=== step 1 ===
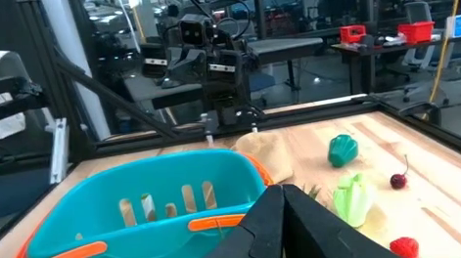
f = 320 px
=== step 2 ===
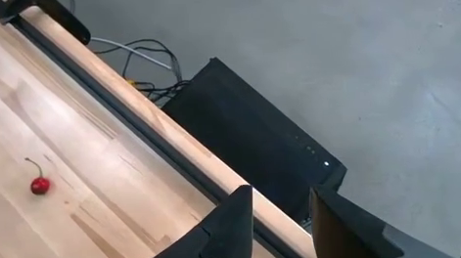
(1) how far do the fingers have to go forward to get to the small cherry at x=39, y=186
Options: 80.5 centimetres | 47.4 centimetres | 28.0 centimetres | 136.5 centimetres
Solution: 28.0 centimetres
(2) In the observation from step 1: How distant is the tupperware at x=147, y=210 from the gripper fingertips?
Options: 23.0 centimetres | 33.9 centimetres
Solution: 33.9 centimetres
